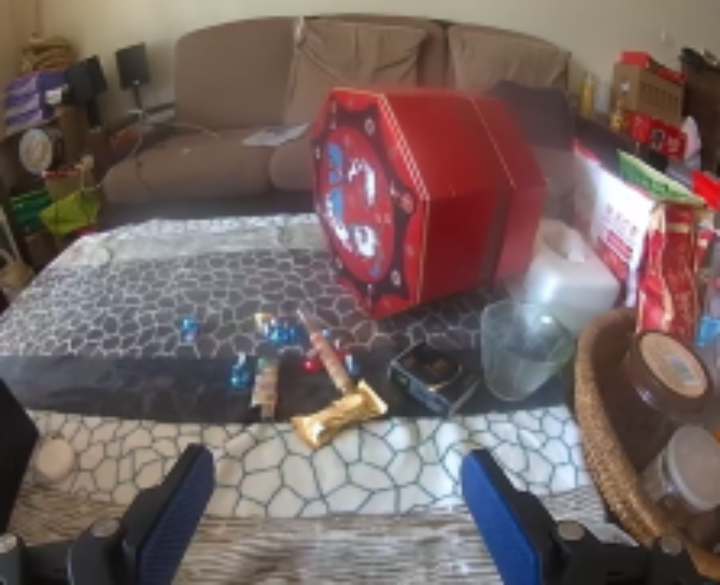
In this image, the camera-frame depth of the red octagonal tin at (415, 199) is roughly 30.9 cm.
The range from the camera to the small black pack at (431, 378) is 34.5 cm.
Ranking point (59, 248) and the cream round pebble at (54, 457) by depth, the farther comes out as point (59, 248).
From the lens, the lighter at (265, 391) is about 34.9 cm away.
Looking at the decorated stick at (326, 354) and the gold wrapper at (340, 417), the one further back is the decorated stick.
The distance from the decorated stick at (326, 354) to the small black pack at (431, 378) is 10.8 cm.
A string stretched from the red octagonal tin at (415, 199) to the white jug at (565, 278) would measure 20.5 cm.
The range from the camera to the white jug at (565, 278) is 38.5 cm.
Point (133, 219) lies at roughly 114.5 cm from the camera.
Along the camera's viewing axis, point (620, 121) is 141.0 cm out.
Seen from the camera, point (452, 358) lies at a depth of 40.8 cm.
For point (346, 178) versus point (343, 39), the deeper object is point (343, 39).
